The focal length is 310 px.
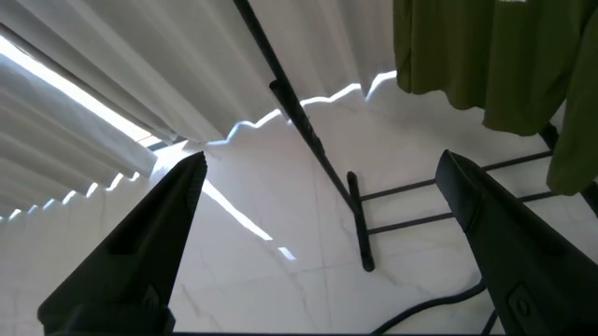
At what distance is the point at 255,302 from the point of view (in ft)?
3.804

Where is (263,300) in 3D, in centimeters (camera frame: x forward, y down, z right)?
(115.6, 50.1, -12.8)

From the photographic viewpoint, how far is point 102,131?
5.070 feet

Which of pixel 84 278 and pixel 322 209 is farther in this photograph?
pixel 322 209

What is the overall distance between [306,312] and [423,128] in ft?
2.864

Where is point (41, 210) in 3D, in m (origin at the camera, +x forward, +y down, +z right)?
(2.018, 0.276, -1.728)

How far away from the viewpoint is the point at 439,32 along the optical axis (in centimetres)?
63.4

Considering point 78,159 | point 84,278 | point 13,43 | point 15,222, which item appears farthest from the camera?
point 15,222

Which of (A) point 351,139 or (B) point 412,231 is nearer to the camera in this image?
(B) point 412,231

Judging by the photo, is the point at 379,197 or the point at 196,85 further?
the point at 196,85

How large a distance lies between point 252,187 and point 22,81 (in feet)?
3.515

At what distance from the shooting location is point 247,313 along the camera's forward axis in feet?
3.771

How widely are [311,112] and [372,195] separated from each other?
22.18 inches

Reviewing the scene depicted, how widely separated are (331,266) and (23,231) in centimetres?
213.4

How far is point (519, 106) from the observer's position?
0.634m

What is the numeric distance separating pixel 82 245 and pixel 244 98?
1.263 metres

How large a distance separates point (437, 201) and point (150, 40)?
1275 millimetres

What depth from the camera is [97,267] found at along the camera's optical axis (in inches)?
5.02

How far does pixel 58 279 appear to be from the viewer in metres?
1.641

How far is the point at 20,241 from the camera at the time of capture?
76.76 inches

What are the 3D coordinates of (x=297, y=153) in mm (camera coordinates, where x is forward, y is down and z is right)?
(1450, -77, 5)

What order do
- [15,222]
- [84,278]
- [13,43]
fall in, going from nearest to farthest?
[84,278] → [13,43] → [15,222]

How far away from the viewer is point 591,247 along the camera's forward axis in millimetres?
872
